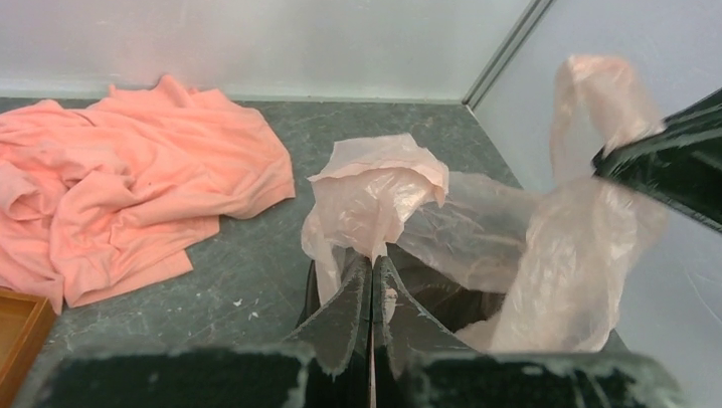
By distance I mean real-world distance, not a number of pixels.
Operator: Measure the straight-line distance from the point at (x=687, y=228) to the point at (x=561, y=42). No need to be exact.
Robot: approx. 40 centimetres
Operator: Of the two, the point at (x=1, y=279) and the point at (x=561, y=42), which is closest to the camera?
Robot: the point at (x=1, y=279)
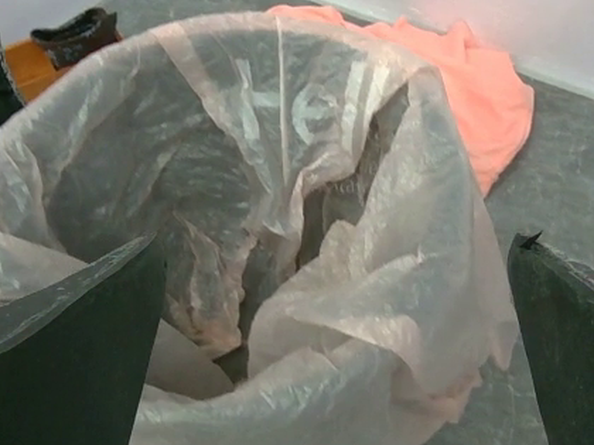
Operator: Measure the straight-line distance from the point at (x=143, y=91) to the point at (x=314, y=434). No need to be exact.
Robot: approx. 23 centimetres
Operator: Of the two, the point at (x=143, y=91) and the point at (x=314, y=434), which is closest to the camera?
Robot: the point at (x=314, y=434)
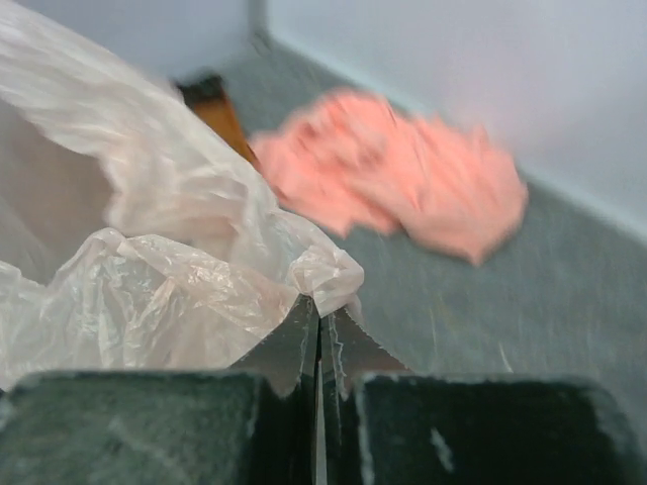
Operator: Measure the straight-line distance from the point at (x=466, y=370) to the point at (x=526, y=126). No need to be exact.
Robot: approx. 40 centimetres
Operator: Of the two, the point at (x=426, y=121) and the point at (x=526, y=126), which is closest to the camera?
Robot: the point at (x=526, y=126)
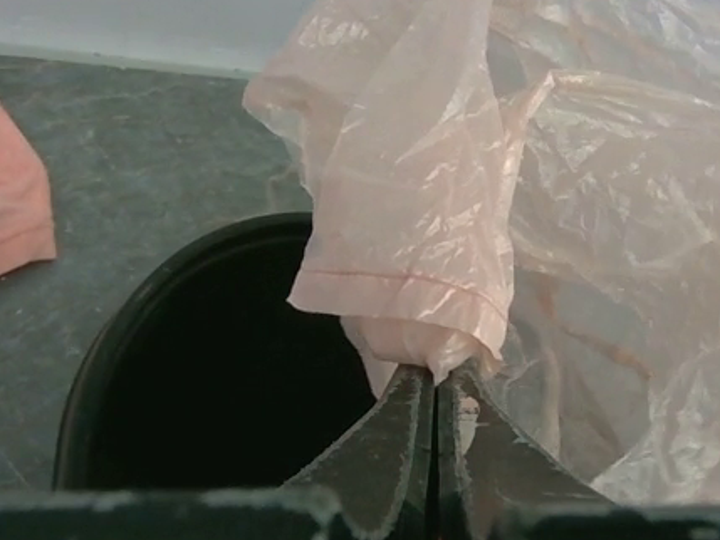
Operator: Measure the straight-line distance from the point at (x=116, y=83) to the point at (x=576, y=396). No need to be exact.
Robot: approx. 60 centimetres
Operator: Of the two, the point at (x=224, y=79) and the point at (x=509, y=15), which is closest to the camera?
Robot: the point at (x=509, y=15)
